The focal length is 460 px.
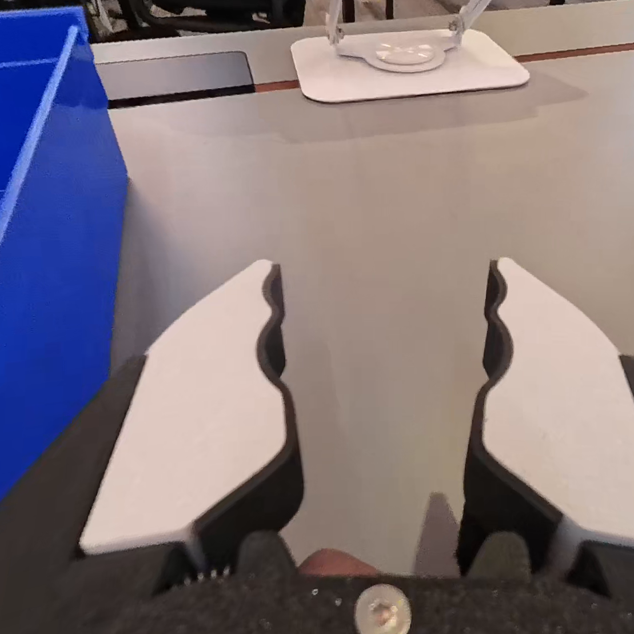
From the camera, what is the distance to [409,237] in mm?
280

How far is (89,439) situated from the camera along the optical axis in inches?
3.19

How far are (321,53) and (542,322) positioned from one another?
48.5 centimetres

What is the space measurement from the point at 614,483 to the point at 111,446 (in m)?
0.08

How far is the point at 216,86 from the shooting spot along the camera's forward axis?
0.45 m

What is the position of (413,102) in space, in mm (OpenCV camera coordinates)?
(91, -197, 403)

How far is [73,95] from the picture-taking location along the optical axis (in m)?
0.23

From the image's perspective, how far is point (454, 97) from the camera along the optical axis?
15.95 inches

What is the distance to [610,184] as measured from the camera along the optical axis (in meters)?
0.30

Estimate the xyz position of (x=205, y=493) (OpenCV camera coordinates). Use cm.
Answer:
(-1.5, 2.5, 7.0)

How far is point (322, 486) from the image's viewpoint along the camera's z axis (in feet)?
0.61

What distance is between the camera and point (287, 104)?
0.42m

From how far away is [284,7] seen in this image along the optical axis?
4.806ft

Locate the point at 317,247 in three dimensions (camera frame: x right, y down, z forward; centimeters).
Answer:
(0.3, -4.3, 28.2)

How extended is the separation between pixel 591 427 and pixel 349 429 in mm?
138
